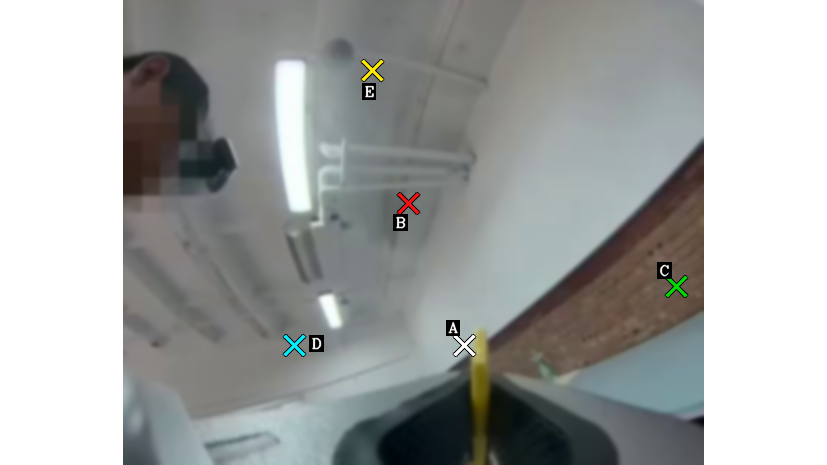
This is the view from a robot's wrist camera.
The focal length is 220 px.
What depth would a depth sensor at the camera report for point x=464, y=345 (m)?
2.50 metres

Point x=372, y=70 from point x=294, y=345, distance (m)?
4.49 metres

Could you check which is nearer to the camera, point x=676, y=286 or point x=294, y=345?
Point x=676, y=286

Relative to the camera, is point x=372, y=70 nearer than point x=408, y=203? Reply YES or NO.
YES

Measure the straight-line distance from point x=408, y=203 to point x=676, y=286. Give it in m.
2.49 metres

